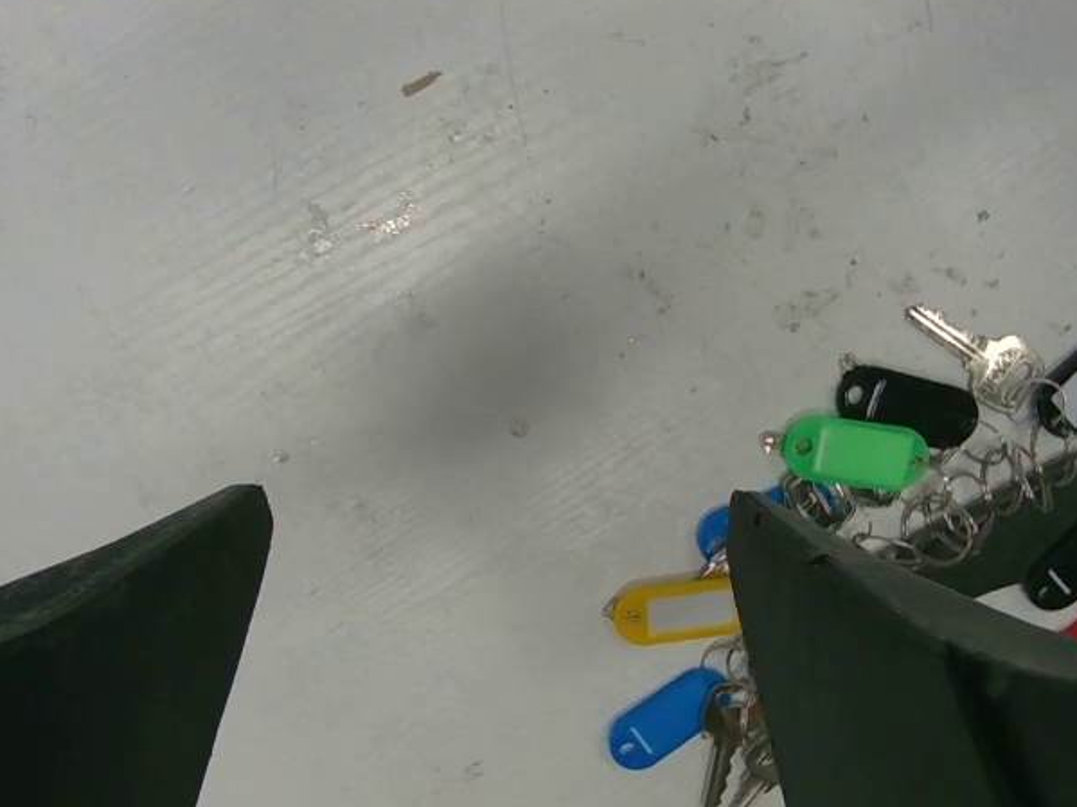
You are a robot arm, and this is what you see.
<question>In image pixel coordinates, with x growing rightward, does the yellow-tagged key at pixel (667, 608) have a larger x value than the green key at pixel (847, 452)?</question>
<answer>no</answer>
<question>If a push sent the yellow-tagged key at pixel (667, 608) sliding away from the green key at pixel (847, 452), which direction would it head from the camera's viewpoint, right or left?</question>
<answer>left</answer>
